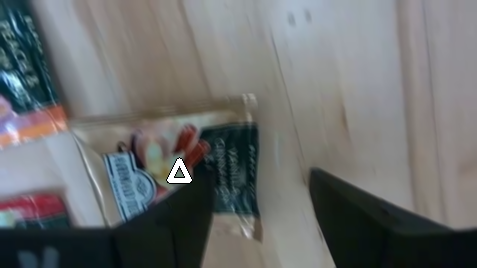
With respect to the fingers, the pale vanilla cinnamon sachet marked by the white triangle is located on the left.
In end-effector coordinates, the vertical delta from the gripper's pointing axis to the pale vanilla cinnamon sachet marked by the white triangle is 0.3 cm up.
